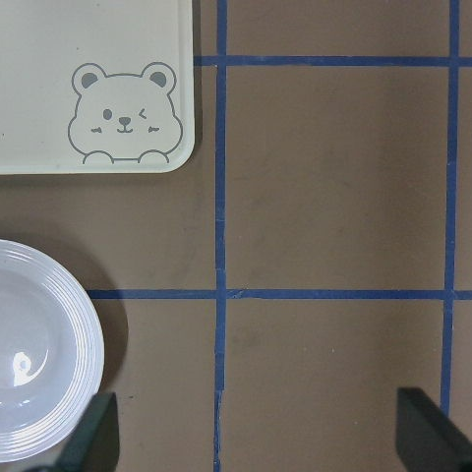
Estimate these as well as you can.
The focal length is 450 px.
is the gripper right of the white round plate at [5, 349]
yes
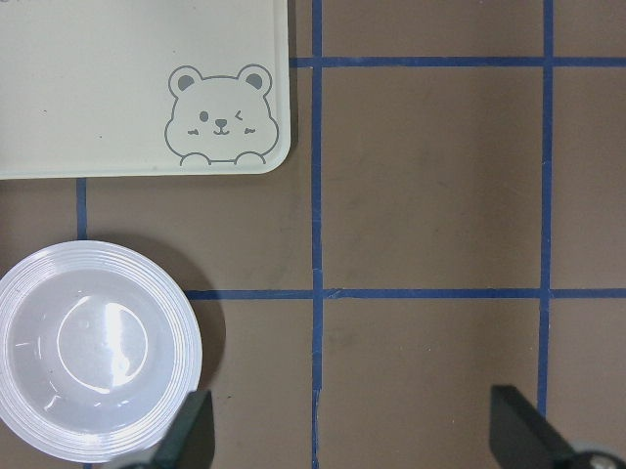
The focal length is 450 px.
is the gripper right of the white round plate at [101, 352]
yes
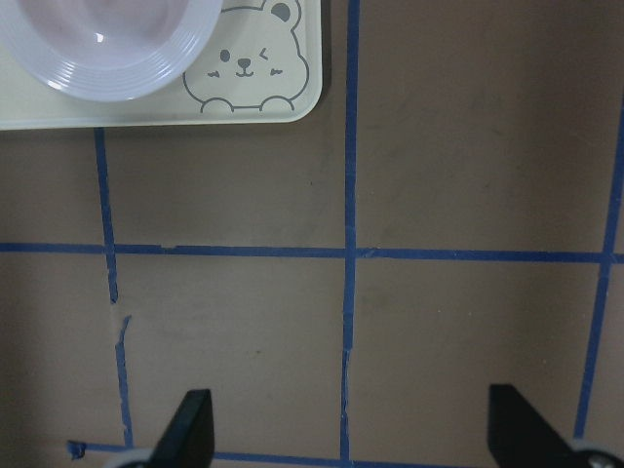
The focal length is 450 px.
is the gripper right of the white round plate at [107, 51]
yes
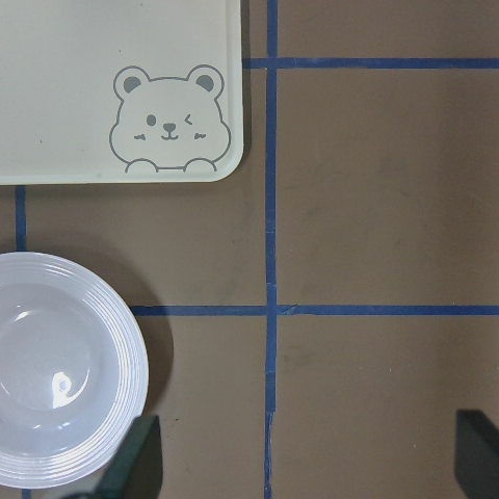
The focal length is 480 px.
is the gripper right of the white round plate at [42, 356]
yes
